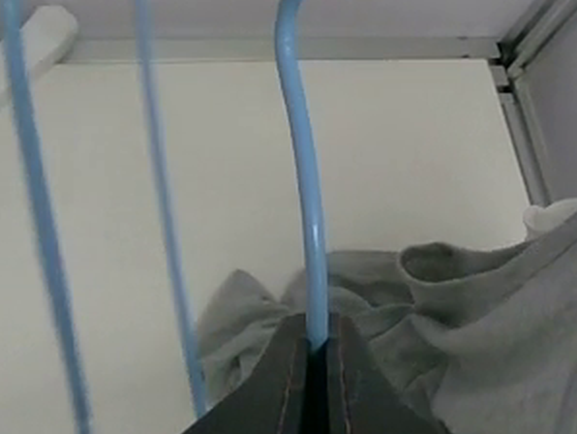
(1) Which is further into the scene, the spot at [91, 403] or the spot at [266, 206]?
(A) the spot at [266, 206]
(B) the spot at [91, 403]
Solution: A
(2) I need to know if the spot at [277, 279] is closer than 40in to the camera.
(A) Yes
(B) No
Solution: A
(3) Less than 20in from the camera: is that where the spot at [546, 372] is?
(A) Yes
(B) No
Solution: A
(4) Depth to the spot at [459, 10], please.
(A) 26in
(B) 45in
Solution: A
